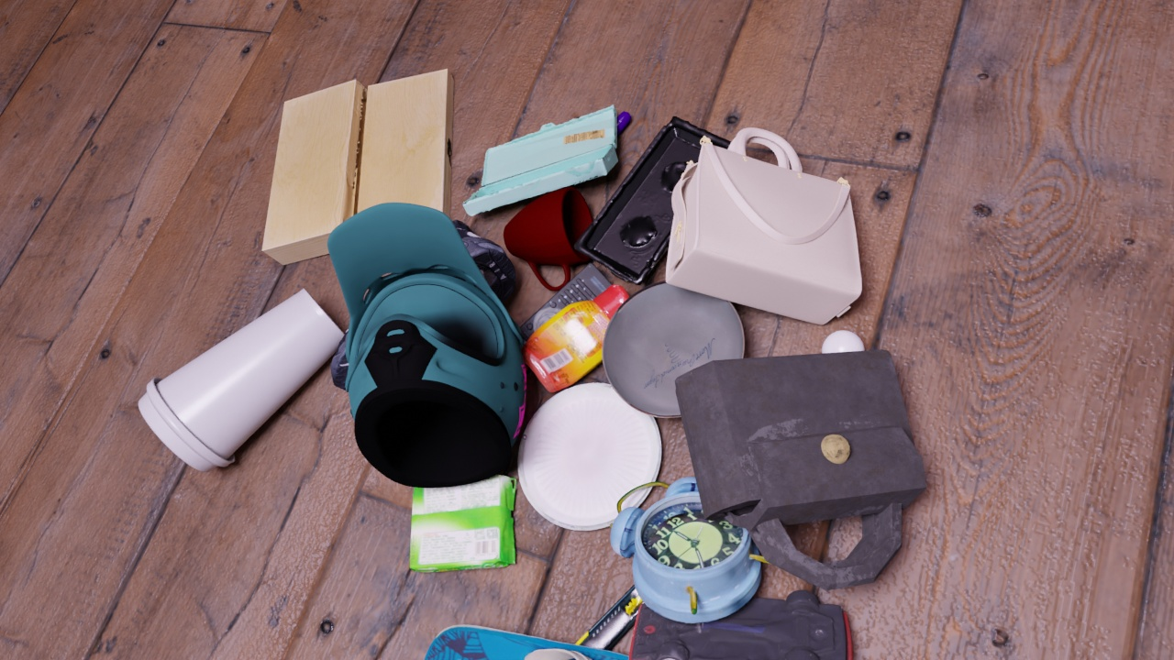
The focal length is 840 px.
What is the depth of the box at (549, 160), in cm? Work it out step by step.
Edges: (464, 202), (618, 156)
Physical size across the line of sight: about 19.5 cm
Size in the image = sqrt((618 - 464)^2 + (202 - 156)^2) = 161 px
Distance = focal length * physical size / size in the image = 840 * 19.5 / 161 = 101.7 cm
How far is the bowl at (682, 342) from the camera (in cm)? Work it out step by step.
Edges: (625, 400), (732, 303)
Physical size across the line of sight: about 14.9 cm
Size in the image = sqrt((732 - 625)^2 + (400 - 303)^2) = 144 px
Distance = focal length * physical size / size in the image = 840 * 14.9 / 144 = 86.9 cm
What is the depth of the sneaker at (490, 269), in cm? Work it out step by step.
Edges: (483, 237), (341, 388)
Physical size across the line of sight: about 24.5 cm
Size in the image = sqrt((483 - 341)^2 + (388 - 237)^2) = 207 px
Distance = focal length * physical size / size in the image = 840 * 24.5 / 207 = 99.4 cm
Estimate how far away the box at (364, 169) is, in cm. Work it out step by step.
Edges: (325, 88), (324, 254)
Physical size across the line of sight: about 22.3 cm
Size in the image = sqrt((325 - 324)^2 + (254 - 88)^2) = 166 px
Distance = focal length * physical size / size in the image = 840 * 22.3 / 166 = 112.8 cm
